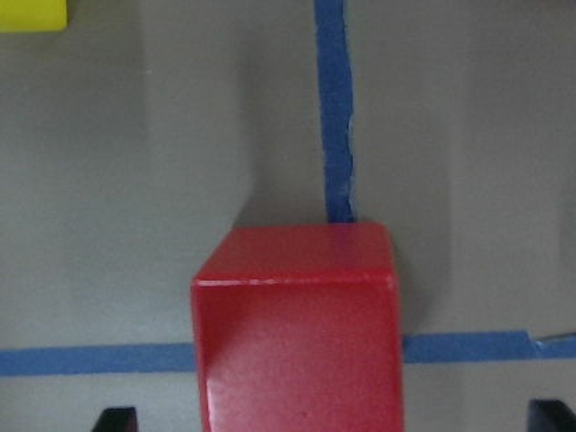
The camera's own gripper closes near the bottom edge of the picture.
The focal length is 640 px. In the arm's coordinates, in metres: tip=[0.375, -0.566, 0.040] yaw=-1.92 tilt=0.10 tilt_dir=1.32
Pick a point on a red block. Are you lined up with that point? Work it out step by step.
Red block: at (295, 303)
Going straight down, the gripper lands at: (328, 417)
Gap right in the image ≈ -0.007 m
Gap up in the image ≈ 0.031 m
Image right, in the arm's axes = (cos(yaw), sin(yaw)) = (cos(-1.92), sin(-1.92)) = (-0.342, -0.940)
Image up, in the arm's axes = (-sin(yaw), cos(yaw)) = (0.940, -0.342)
Move = gap right × image right + gap up × image up = -0.007 × (-0.342, -0.940) + 0.031 × (0.940, -0.342) = (0.032, -0.004) m
Target = tip + move = (0.375, -0.566) + (0.032, -0.004) = (0.407, -0.570) m
Distance to move = √(0.032² + (-0.004)²) = 0.032 m
Lined up (within 0.02 m)? 0.032 ≥ 0.02, so no
